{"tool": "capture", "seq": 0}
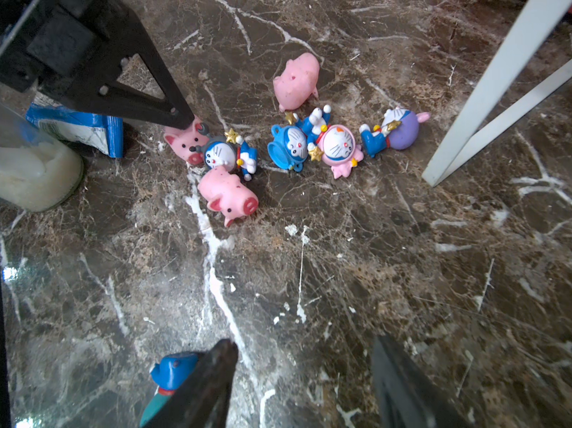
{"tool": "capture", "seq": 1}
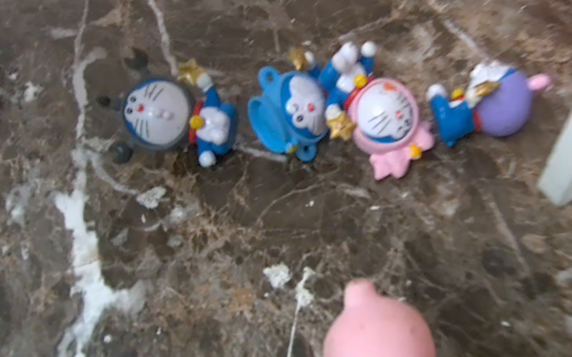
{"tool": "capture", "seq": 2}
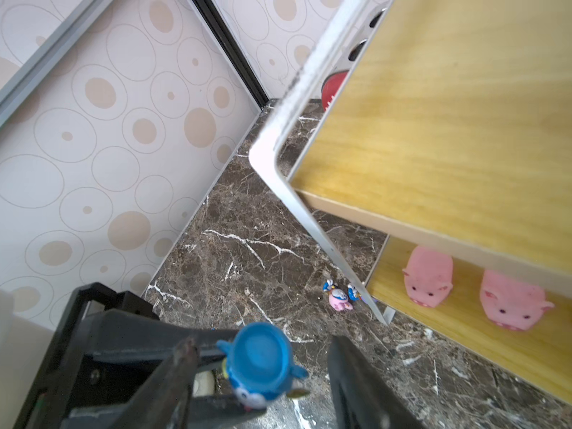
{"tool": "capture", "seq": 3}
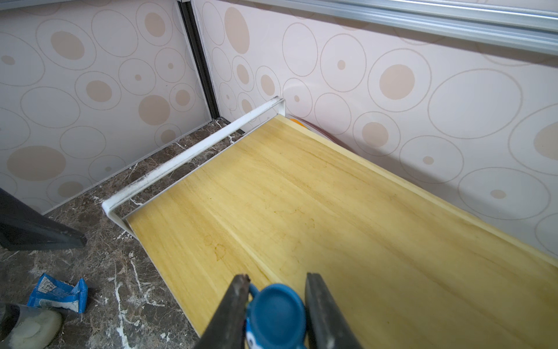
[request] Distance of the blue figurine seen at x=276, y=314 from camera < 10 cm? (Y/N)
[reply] Y
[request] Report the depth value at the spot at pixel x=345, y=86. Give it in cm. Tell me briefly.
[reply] Estimated at 42.2 cm.
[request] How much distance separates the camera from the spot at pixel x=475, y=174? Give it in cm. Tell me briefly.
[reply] 34.1 cm, roughly.
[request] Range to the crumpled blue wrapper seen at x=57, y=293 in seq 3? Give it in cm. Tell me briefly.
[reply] 40.9 cm, roughly.
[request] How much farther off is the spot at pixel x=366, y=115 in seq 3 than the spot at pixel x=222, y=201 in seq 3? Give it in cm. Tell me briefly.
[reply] 24.8 cm behind.
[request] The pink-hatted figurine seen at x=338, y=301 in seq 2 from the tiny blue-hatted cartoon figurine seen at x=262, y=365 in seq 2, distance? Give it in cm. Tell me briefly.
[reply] Roughly 30.4 cm in a straight line.
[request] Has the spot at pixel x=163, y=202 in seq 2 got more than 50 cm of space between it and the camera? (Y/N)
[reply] Y
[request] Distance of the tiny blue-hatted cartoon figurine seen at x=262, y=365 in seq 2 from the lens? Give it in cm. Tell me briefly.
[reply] I'd say 9.1 cm.
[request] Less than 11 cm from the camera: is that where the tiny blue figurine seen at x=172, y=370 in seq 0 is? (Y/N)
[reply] N
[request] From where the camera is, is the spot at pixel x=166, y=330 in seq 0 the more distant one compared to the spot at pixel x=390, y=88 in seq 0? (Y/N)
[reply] N
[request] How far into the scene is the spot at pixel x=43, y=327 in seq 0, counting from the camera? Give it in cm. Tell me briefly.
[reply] It's 19.5 cm away.
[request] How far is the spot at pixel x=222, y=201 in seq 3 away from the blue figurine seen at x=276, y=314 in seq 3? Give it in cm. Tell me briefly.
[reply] Just about 11.3 cm.
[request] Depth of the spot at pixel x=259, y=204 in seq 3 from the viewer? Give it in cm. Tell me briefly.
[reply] I'd estimate 17.4 cm.
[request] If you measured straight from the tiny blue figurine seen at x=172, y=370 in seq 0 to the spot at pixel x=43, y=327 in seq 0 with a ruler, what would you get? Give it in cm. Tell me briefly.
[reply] 12.8 cm or so.
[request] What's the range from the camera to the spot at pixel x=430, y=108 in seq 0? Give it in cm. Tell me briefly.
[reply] About 20.1 cm from the camera.
